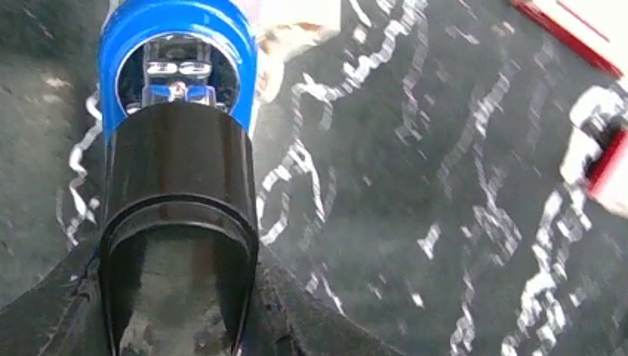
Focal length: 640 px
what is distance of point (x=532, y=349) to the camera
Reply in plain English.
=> Around 39.9 cm.
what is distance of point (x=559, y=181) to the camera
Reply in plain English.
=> Around 34.7 cm.
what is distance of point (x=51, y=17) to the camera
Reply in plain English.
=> Around 21.4 cm.
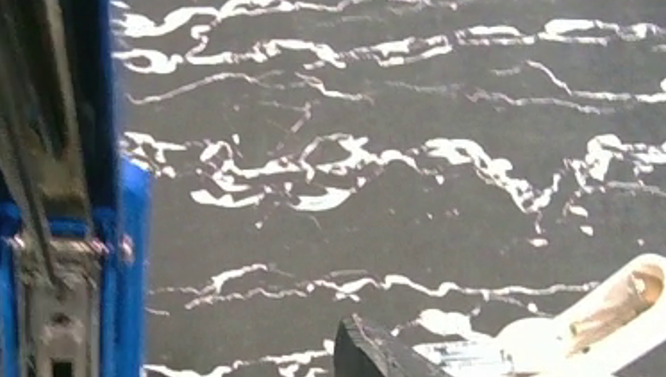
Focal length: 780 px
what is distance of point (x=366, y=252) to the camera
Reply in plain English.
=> Around 36.7 cm.
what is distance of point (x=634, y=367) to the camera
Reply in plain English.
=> Around 32.8 cm.
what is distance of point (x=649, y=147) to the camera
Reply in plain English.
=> Around 41.4 cm.
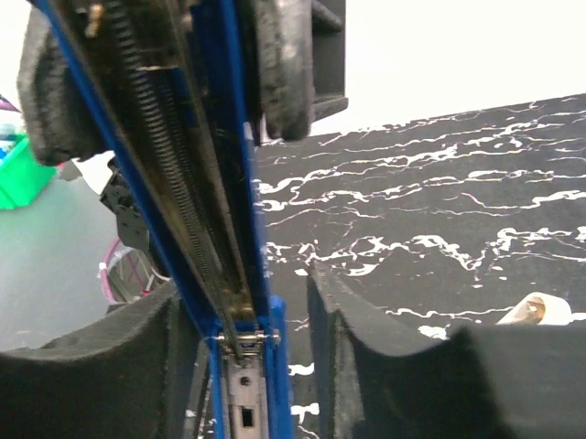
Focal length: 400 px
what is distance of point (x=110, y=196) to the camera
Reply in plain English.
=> Around 33.5 cm.
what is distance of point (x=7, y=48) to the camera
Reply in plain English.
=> Around 29.2 cm.
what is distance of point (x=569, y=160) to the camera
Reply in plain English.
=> Around 45.3 cm.
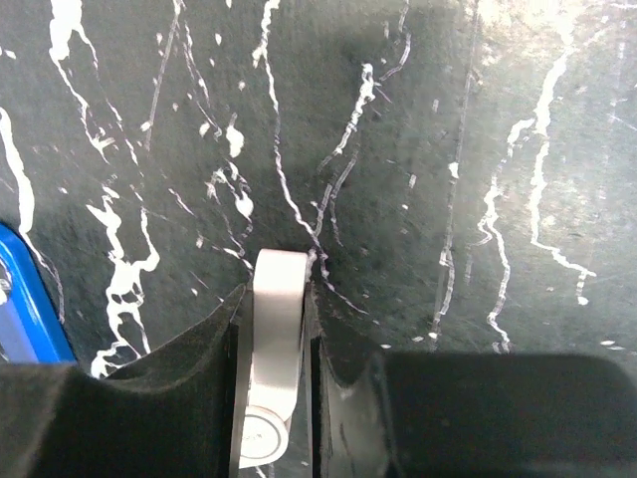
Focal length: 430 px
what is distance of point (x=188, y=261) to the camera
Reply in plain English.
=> Around 16.1 cm.
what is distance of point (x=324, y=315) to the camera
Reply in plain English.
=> Around 11.2 cm.
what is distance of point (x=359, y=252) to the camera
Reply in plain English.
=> Around 14.6 cm.
